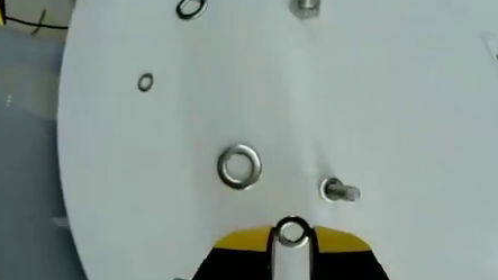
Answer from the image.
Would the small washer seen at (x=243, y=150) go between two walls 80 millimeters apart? Yes
